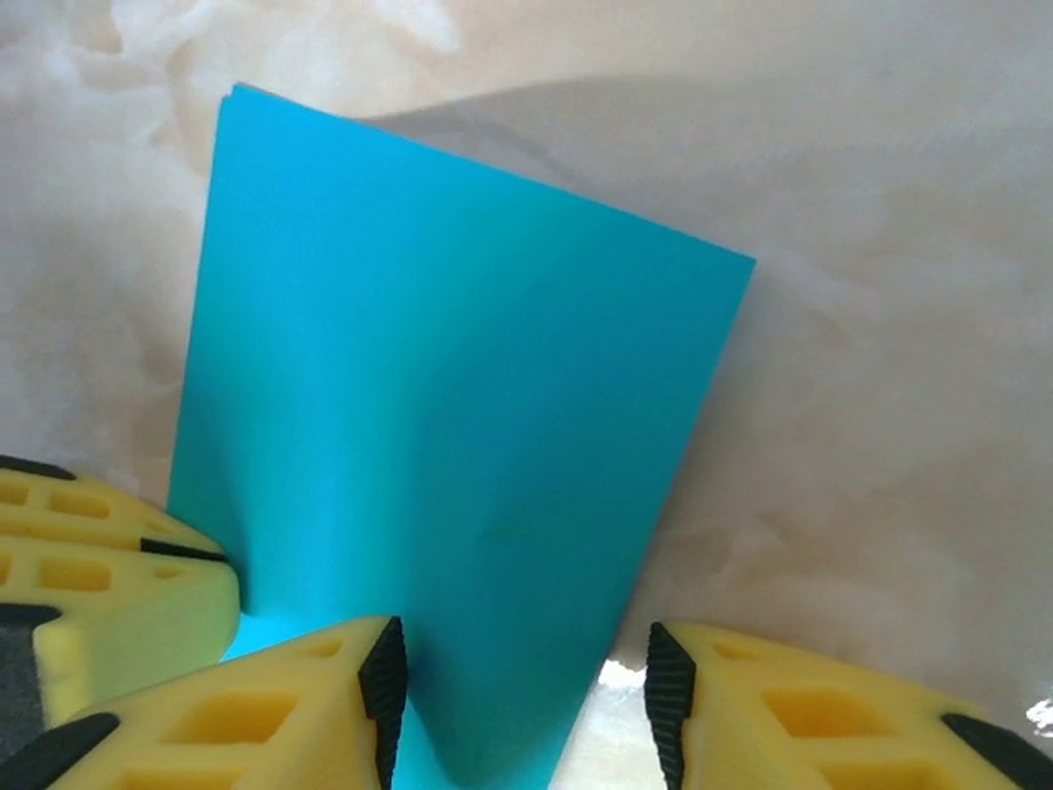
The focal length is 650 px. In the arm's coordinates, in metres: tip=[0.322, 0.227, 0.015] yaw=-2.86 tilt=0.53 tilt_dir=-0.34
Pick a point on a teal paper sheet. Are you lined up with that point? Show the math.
Teal paper sheet: pixel (451, 362)
Going straight down, the gripper lands at: (541, 634)
Error right in the picture ≈ -0.016 m
Error up in the picture ≈ 0.040 m
Picture right, in the arm's axes = (cos(yaw), sin(yaw)) = (cos(-2.86), sin(-2.86)) = (-0.961, -0.278)
Picture up, in the arm's axes = (-sin(yaw), cos(yaw)) = (0.278, -0.961)
Move = error right * picture right + error up * picture up = -0.016 * (-0.961, -0.278) + 0.040 * (0.278, -0.961) = (0.026, -0.034) m
New position = tip + move = (0.322, 0.227) + (0.026, -0.034) = (0.348, 0.193) m
Length of the move = sqrt(0.026^2 + (-0.034)^2) = 0.043 m
Lined up (within 0.02 m)? 0.043 >= 0.02, so no
